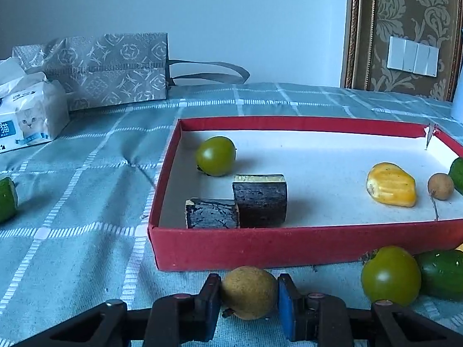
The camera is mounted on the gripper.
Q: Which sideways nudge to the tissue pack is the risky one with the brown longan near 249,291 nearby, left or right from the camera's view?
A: Right
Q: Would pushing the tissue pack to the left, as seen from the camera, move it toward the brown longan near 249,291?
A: No
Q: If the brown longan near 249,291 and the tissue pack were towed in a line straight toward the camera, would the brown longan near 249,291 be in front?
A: Yes
